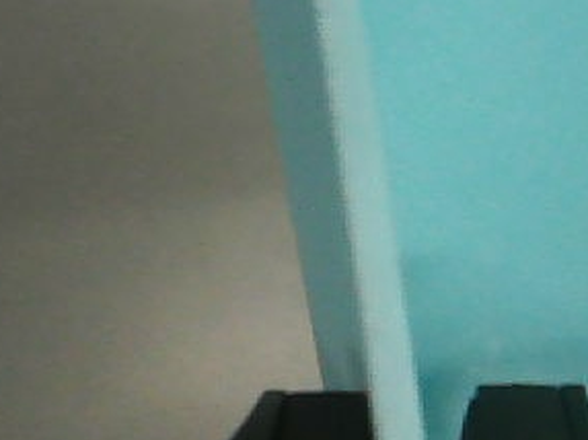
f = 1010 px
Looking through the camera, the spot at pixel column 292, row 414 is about 4 inches away.
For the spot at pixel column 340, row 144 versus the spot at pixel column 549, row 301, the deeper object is the spot at pixel column 549, row 301.
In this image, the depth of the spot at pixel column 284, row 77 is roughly 7 inches.
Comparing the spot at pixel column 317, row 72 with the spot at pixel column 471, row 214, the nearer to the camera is the spot at pixel column 317, row 72.
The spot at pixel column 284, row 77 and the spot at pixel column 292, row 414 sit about 4 inches from each other.
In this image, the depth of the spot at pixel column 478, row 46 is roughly 7 inches.
